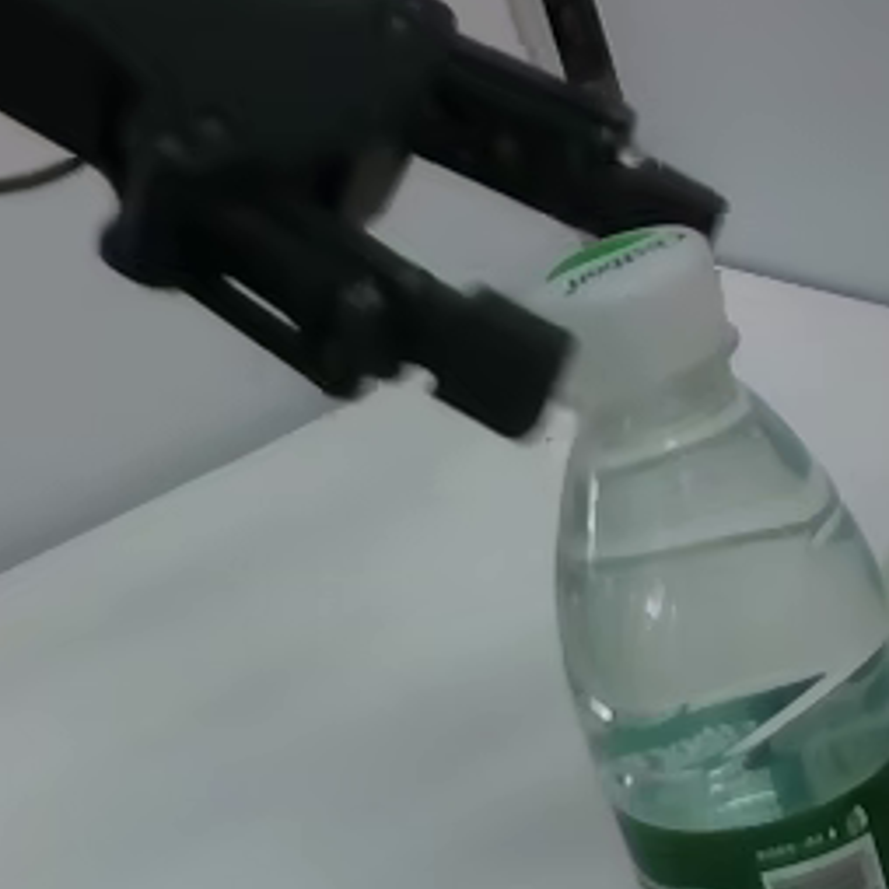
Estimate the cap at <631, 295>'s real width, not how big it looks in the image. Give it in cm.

2.5cm

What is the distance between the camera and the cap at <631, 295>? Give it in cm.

34.7cm

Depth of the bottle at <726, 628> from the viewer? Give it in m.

0.368m

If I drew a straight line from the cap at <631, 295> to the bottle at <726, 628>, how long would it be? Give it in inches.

2.4in

